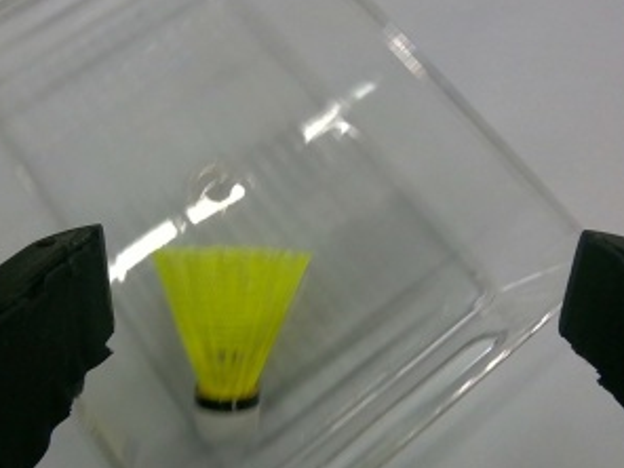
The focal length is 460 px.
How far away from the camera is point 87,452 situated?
199 mm

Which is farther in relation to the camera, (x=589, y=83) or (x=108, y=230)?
(x=589, y=83)

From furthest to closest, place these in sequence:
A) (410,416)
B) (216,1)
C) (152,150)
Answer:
1. (216,1)
2. (152,150)
3. (410,416)

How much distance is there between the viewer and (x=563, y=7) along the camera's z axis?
0.850 ft

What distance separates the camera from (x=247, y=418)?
0.574ft

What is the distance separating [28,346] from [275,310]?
0.120m

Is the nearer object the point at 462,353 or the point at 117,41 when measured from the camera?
the point at 462,353

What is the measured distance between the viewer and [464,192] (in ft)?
0.760

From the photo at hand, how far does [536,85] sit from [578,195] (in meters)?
0.063

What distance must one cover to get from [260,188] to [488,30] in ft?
0.506

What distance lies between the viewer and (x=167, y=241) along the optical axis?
0.723ft

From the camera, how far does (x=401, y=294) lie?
0.718 feet

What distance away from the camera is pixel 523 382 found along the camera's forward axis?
0.212 meters

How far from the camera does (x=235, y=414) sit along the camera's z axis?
17.2 centimetres

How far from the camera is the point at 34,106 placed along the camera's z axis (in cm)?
23.4

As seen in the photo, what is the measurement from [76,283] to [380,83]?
0.676 ft

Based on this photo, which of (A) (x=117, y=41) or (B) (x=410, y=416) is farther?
(A) (x=117, y=41)

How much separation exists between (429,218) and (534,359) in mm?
81

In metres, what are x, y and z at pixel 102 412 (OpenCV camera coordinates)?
(-0.095, 0.080, 0.202)

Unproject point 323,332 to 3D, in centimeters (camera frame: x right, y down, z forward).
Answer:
(0.5, 4.5, 21.4)

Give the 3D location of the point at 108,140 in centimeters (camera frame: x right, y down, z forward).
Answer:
(-10.5, -4.9, 23.1)

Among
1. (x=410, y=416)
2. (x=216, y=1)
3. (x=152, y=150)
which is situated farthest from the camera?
(x=216, y=1)

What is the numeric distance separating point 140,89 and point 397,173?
14.2 centimetres
